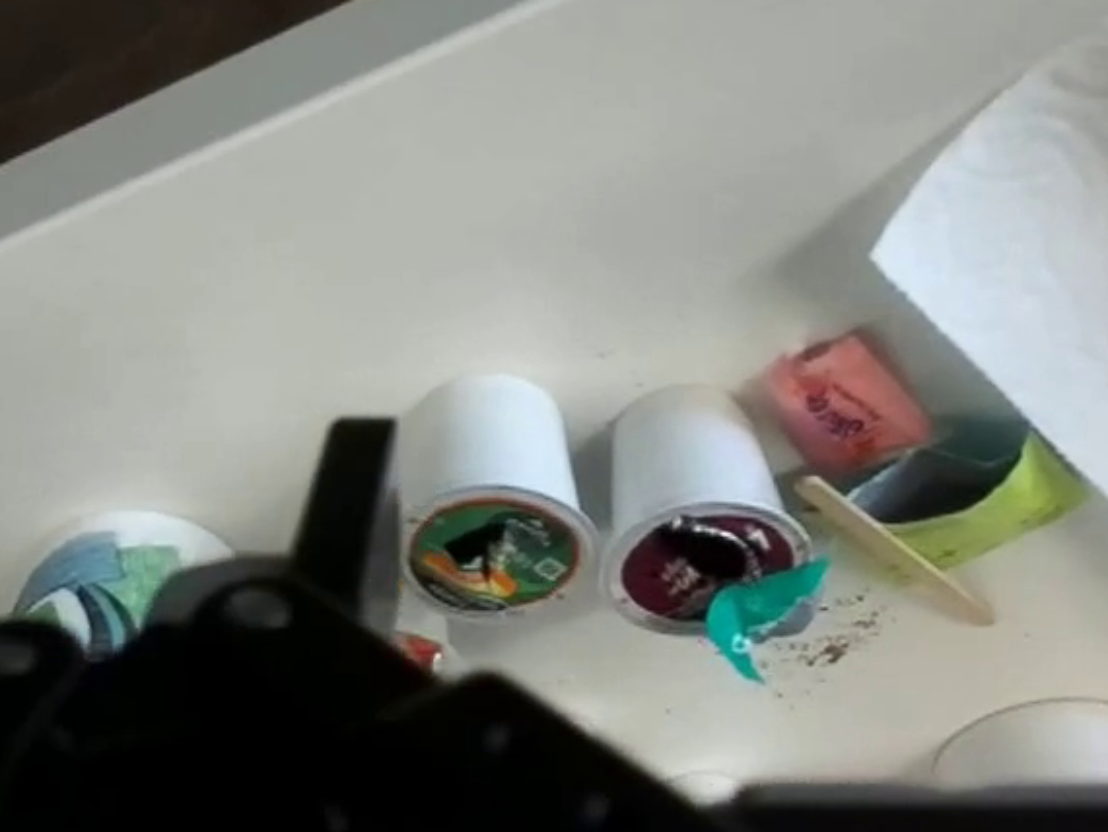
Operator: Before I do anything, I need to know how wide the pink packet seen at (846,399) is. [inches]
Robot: about 1.3 in
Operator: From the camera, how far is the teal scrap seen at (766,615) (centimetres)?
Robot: about 34.1 cm
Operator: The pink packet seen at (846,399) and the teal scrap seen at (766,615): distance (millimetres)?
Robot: about 57 mm
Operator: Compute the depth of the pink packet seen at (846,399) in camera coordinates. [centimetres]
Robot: about 35.2 cm
